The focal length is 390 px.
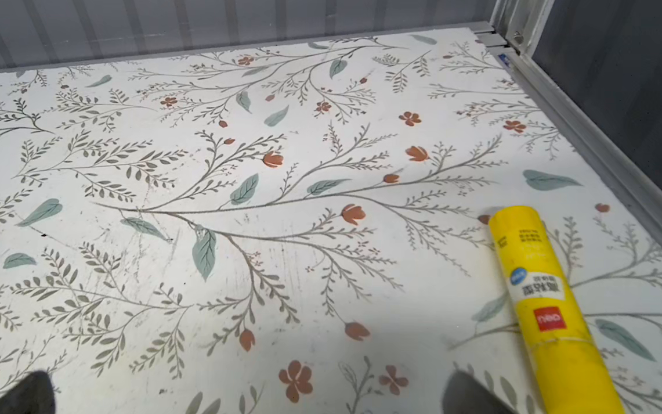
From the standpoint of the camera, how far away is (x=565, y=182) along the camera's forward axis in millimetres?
291

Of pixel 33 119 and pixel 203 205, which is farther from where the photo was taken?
pixel 33 119

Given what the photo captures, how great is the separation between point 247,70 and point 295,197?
0.169 metres

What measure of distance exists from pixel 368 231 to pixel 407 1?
0.303m

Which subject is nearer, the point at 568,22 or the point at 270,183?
the point at 270,183

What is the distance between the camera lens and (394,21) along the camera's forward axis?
45.8 centimetres

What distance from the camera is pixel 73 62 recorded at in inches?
14.85

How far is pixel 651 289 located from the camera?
9.59 inches

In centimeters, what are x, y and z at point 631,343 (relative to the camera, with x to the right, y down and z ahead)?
(13.7, 5.8, 22.4)

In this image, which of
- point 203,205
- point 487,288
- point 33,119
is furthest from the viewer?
point 33,119

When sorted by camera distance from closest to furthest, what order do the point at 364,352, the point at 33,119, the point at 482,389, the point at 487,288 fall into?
the point at 482,389
the point at 364,352
the point at 487,288
the point at 33,119

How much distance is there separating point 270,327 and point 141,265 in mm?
89

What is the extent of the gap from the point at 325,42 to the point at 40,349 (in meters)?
0.353

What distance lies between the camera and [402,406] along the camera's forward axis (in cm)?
19.6

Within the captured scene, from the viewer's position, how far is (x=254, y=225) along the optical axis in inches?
10.01

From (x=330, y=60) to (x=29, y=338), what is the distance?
326 millimetres

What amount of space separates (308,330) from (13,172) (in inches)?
10.35

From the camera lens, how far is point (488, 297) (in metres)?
0.234

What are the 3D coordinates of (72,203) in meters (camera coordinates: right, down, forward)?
(-0.189, -0.002, 0.255)

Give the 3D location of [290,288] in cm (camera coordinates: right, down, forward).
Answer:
(-2.5, 4.3, 22.8)

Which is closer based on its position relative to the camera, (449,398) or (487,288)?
(449,398)

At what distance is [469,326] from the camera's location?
8.78 inches

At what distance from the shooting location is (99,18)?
388 millimetres
